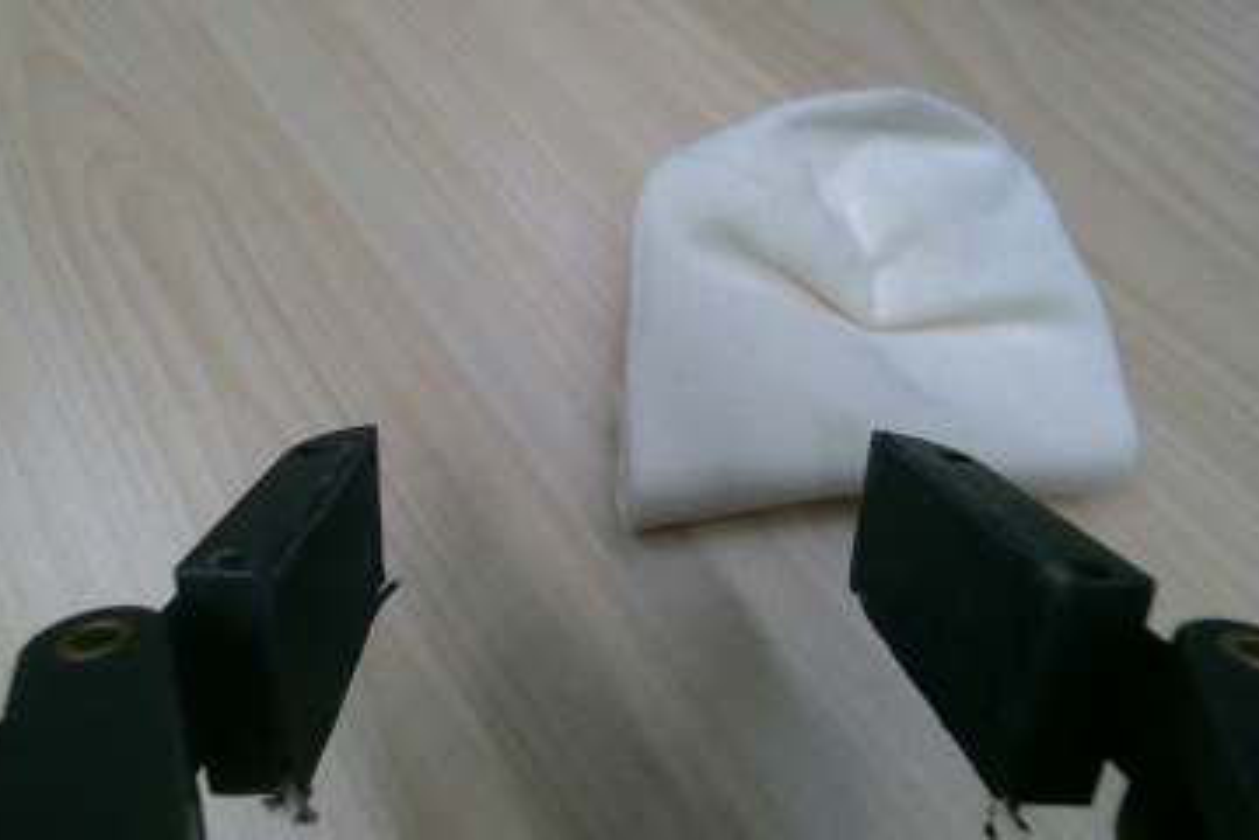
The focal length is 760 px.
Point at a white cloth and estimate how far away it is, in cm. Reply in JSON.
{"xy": [869, 299], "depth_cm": 13.7}
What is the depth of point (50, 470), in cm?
13.8
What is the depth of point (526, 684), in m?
0.123
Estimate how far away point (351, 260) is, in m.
0.156
